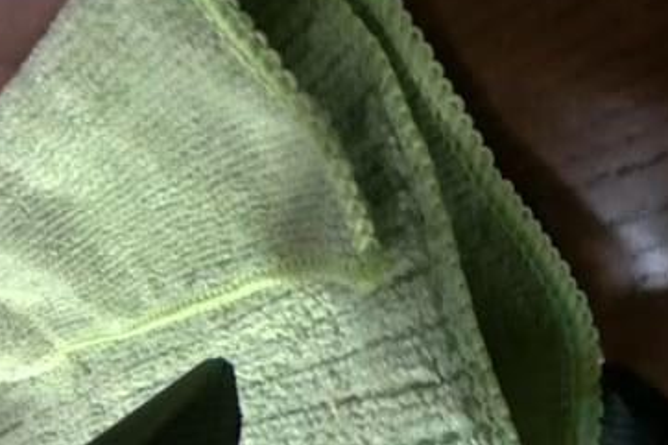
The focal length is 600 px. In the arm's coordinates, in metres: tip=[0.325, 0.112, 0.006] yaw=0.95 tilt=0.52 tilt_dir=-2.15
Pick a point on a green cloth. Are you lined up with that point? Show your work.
Green cloth: at (218, 194)
Spot straight below the gripper: (406, 405)
Gap right in the image ≈ -0.043 m
Gap up in the image ≈ 0.024 m
Image right, in the arm's axes = (cos(yaw), sin(yaw)) = (cos(0.95), sin(0.95)) = (0.582, 0.813)
Image up, in the arm's axes = (-sin(yaw), cos(yaw)) = (-0.813, 0.582)
Move = gap right · image right + gap up · image up = -0.043 · (0.582, 0.813) + 0.024 · (-0.813, 0.582) = (-0.045, -0.021) m
New position = tip + move = (0.325, 0.112) + (-0.045, -0.021) = (0.280, 0.091) m
Length of the move = √((-0.045)² + (-0.021)²) = 0.050 m
Lined up (within 0.02 m)? 0.050 ≥ 0.02, so no
